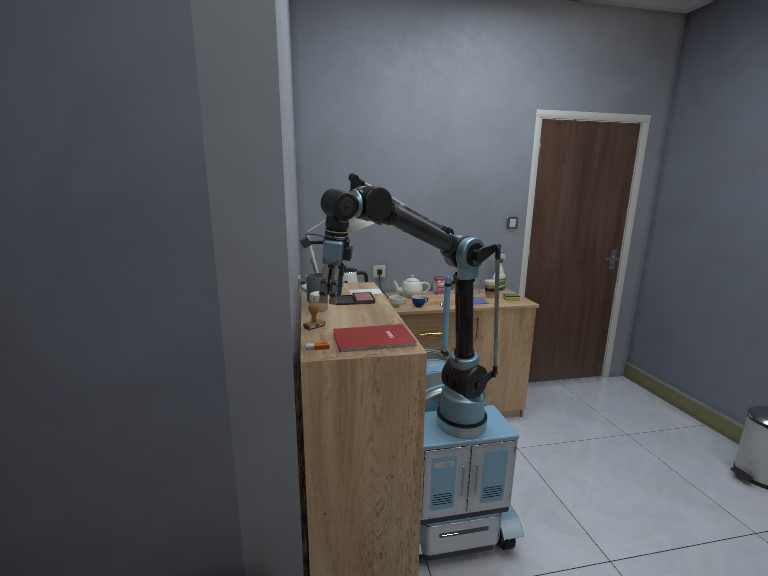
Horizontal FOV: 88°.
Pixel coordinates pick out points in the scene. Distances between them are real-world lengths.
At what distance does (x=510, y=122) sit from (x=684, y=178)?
1300 millimetres

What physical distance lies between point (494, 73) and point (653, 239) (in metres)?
1.75

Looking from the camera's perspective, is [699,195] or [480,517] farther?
[699,195]

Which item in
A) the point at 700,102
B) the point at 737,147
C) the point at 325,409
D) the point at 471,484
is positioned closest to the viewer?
the point at 325,409

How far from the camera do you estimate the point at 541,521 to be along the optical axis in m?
1.90

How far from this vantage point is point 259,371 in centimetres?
92.3

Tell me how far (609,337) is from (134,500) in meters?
3.37

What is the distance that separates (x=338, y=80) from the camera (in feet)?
7.90

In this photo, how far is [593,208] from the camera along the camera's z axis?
2965 millimetres

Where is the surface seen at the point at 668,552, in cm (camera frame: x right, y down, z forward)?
(124.1, 115.4, 174.2)

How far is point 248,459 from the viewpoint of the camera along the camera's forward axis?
3.187ft

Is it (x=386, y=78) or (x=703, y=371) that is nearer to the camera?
(x=386, y=78)

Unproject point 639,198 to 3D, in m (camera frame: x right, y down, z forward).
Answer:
(1.920, -0.673, 3.001)

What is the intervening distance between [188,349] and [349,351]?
374mm

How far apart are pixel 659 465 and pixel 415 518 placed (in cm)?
190.8

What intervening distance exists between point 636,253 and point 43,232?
138.70 inches

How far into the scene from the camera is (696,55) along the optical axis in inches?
105.00

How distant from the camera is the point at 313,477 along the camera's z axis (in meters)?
1.05

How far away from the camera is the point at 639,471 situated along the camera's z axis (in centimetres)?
224.0

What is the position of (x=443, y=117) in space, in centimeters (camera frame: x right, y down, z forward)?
(38.4, -110.1, 257.9)

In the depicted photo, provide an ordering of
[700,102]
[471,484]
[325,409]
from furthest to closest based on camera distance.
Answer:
[700,102] > [471,484] > [325,409]

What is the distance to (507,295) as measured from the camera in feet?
8.58
